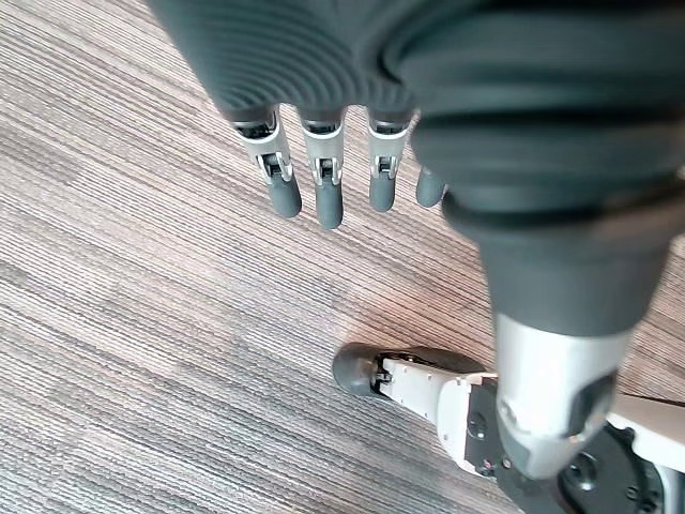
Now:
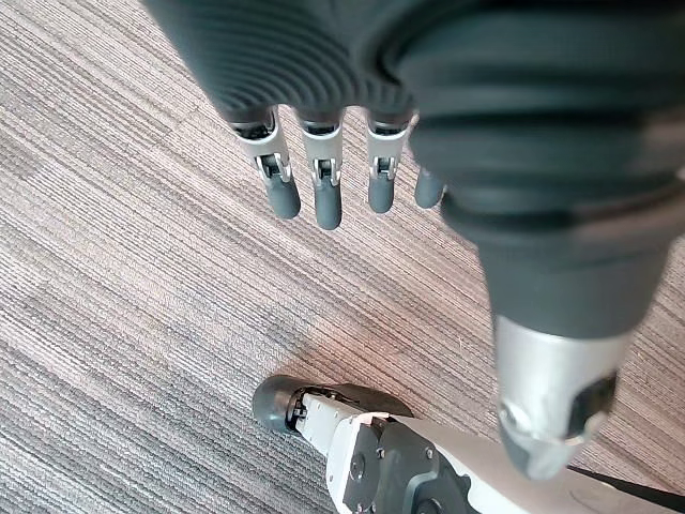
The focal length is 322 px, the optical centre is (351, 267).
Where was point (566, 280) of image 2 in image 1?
on the gripper
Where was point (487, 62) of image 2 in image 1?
on the gripper
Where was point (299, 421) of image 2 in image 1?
[383, 384]
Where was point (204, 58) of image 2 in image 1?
on the gripper
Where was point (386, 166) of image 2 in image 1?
on the gripper
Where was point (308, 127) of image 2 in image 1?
on the gripper
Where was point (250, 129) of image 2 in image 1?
on the gripper
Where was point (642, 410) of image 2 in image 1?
out of view
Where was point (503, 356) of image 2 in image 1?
on the gripper
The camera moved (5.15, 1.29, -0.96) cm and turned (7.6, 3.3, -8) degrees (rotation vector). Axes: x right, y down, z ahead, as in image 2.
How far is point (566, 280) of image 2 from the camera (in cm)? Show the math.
Same point in image 1: it moves with the camera, so can't triangulate
Depth by eye ≈ 5.2 cm
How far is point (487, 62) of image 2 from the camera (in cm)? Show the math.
Same point in image 1: it moves with the camera, so can't triangulate
Depth by eye ≈ 4.3 cm
